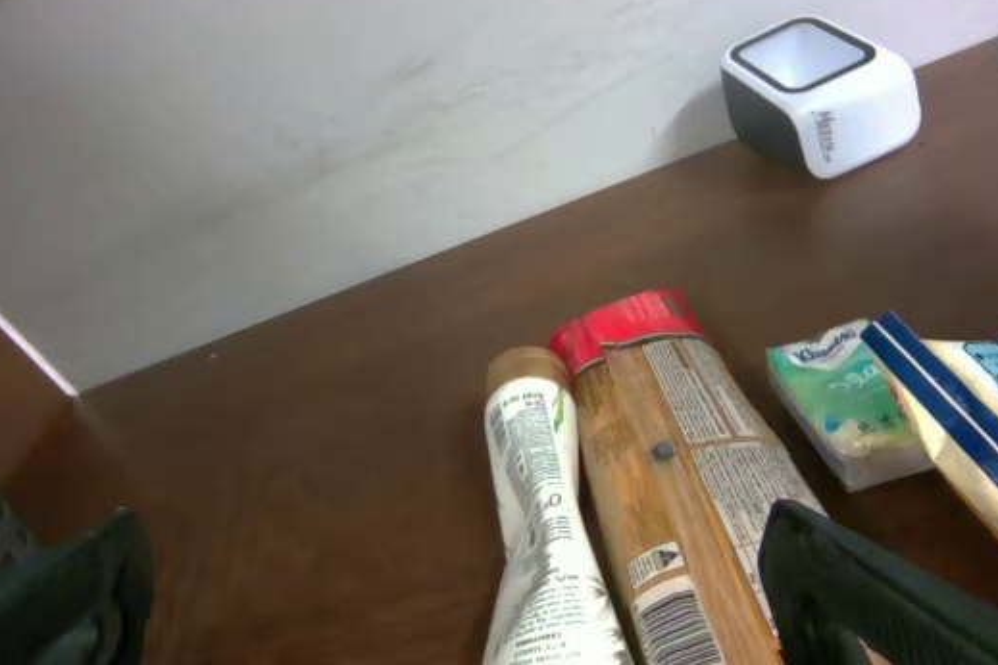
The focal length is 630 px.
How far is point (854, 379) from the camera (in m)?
0.26
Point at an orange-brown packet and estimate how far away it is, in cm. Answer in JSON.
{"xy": [689, 452], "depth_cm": 25.8}
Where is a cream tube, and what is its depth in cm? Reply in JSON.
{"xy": [533, 492], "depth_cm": 26.6}
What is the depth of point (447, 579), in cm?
30.1
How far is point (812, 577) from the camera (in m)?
0.08
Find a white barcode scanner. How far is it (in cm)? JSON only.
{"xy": [820, 91], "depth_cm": 43.4}
